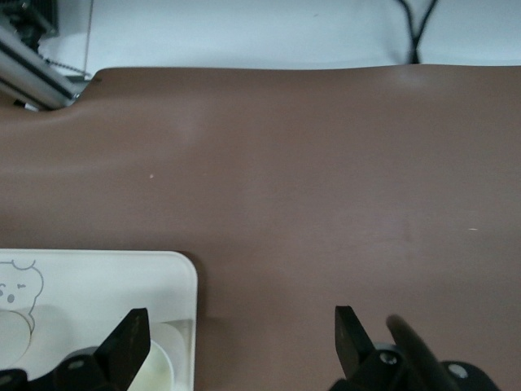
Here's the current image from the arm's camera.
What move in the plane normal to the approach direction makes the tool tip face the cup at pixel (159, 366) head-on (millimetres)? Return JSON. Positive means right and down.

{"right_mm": -92, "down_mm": 130}

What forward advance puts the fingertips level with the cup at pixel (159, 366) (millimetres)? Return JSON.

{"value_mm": 140}

